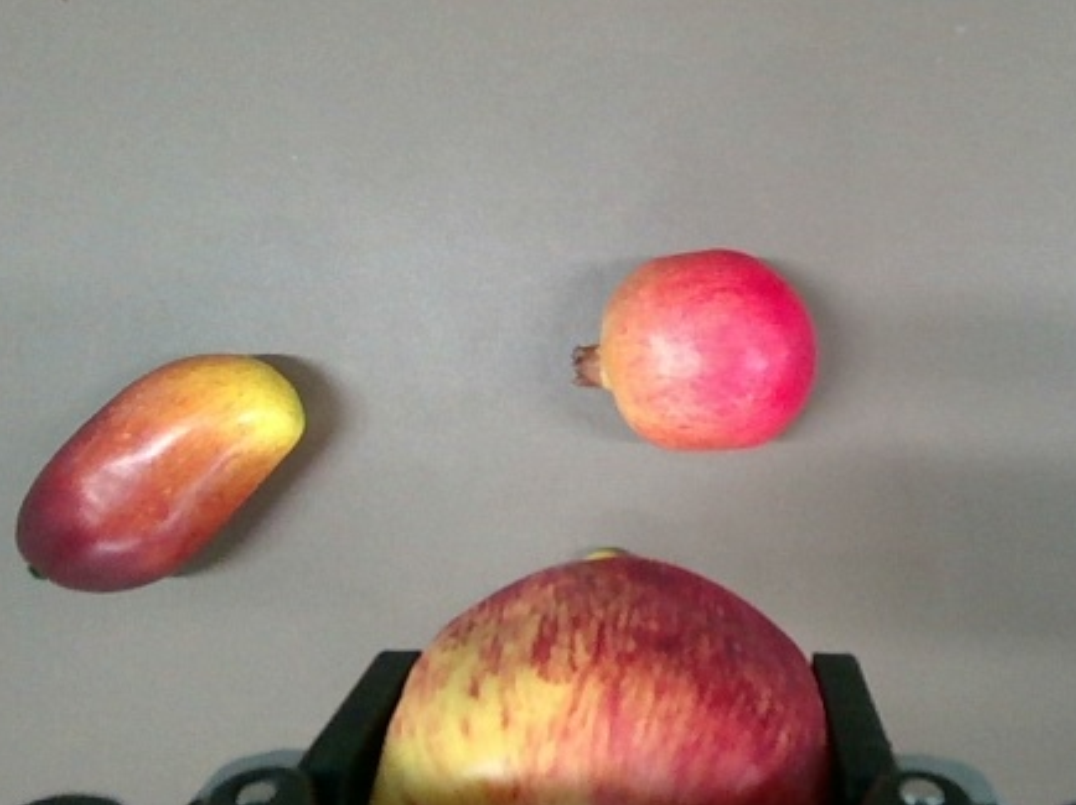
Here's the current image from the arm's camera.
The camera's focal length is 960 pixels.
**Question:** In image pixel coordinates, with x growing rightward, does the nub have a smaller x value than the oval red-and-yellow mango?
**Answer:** No

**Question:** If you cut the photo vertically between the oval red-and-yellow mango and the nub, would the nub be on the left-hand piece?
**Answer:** No

